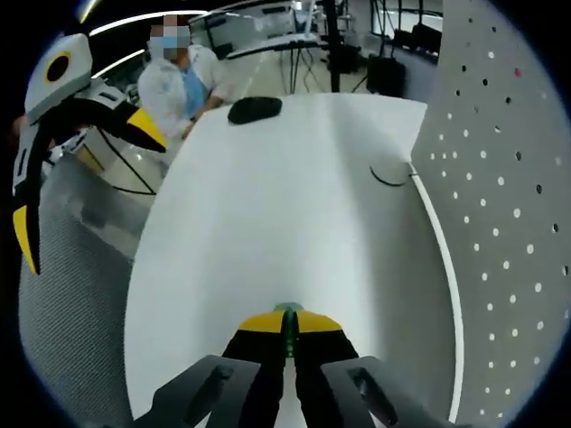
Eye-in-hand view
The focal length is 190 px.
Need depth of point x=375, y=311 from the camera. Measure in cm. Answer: 13.0 centimetres
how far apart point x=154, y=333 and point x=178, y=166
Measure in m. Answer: 0.246 metres
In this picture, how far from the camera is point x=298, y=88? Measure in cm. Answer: 221.1 centimetres
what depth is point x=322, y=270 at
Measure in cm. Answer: 15.7 centimetres
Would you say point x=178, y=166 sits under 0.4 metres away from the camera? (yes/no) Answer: yes
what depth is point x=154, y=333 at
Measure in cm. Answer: 13.5 centimetres
